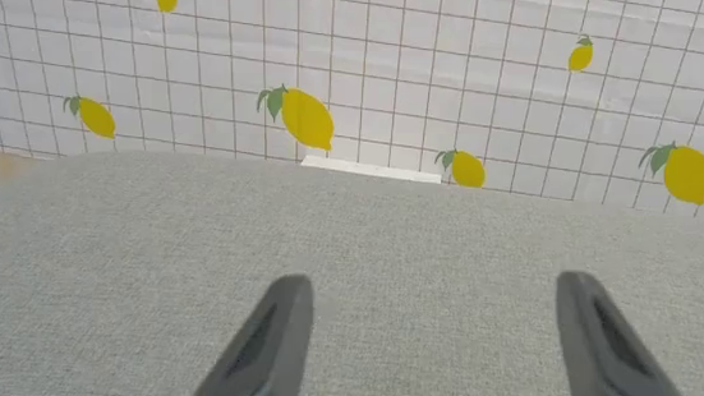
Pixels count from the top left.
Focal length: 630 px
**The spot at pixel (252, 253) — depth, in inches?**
Somewhere near 13.7 in.

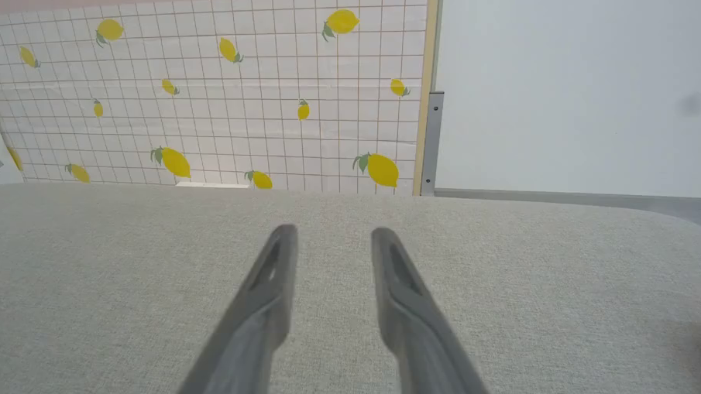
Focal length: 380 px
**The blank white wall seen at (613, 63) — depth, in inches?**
Somewhere near 37.7 in.

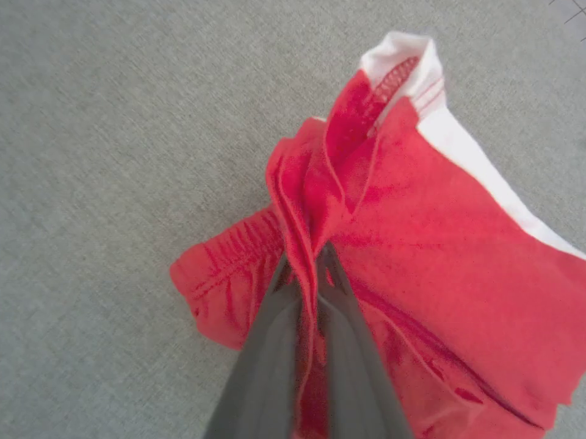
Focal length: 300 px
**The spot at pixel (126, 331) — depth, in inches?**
Somewhere near 5.0 in.

